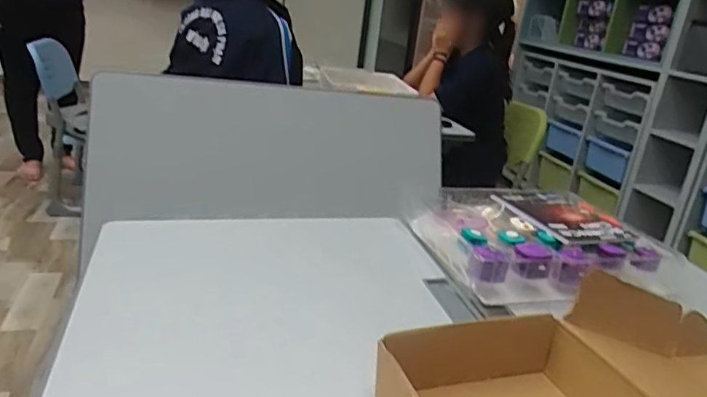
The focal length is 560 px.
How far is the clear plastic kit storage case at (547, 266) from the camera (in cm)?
89.8
